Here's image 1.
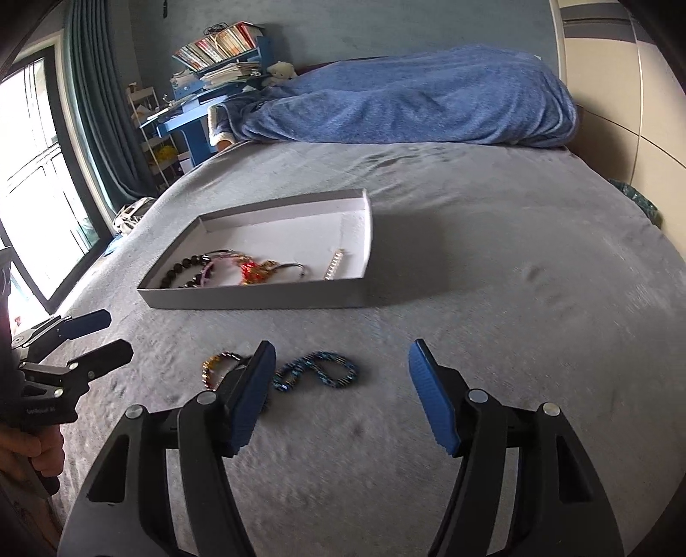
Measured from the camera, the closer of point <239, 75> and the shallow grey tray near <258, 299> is the shallow grey tray near <258, 299>.
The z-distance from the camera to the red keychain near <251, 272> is two hundred eighty millimetres.
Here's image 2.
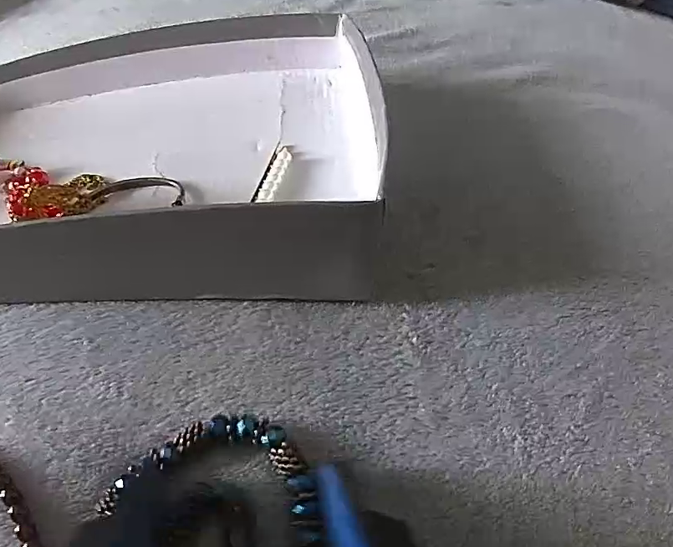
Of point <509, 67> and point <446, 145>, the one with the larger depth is point <509, 67>.
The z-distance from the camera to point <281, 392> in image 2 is one hundred thirty-three millimetres.
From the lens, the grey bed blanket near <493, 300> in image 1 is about two hundred twenty millimetres away.
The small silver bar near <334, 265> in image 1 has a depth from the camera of two hundred eighty-five millimetres.
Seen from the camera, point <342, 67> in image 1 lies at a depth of eight hundred fifty-six millimetres.
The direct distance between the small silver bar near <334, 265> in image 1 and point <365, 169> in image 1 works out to three hundred twenty-one millimetres.
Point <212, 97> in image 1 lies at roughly one thousand seventy millimetres from the camera.
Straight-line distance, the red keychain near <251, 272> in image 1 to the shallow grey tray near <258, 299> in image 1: forty-seven millimetres.
